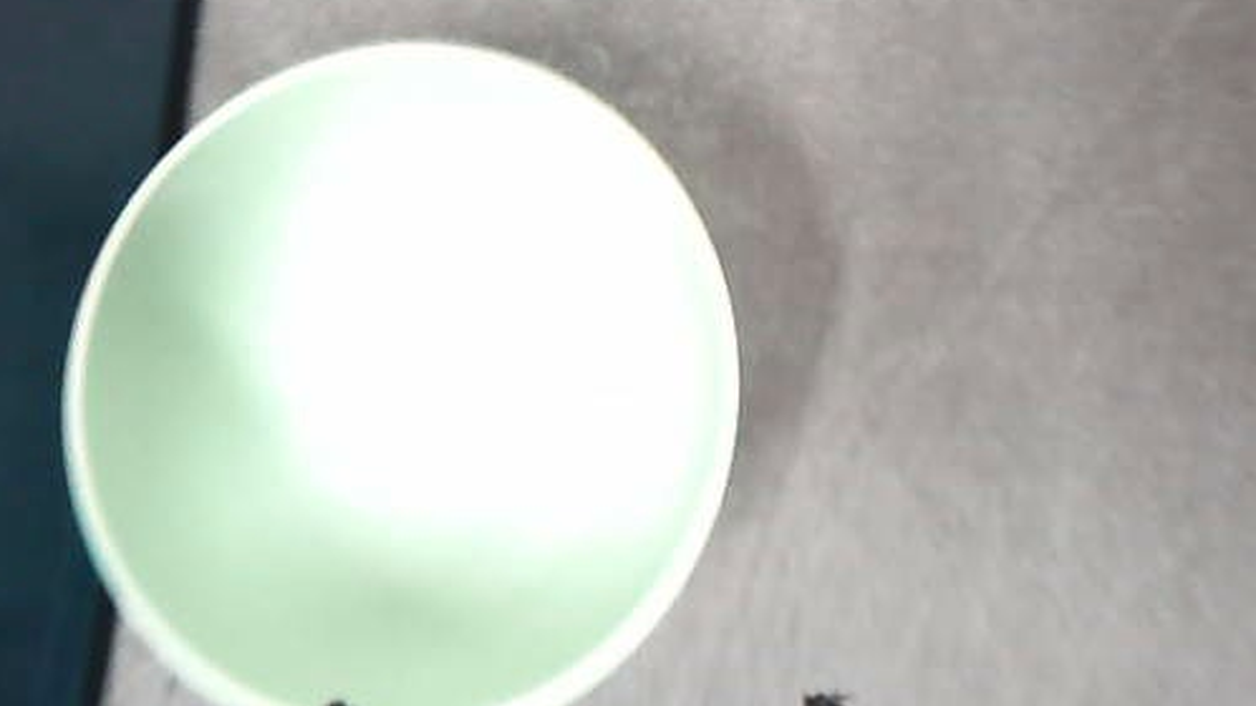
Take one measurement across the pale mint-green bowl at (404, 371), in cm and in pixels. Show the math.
Actual size ≈ 13.8 cm
Edge pixels: (75, 325), (726, 466)
Size in pixels = sqrt((726 - 75)^2 + (466 - 325)^2) = 666 px
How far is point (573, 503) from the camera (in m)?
0.265
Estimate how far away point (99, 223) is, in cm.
29.4
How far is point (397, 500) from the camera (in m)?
0.282
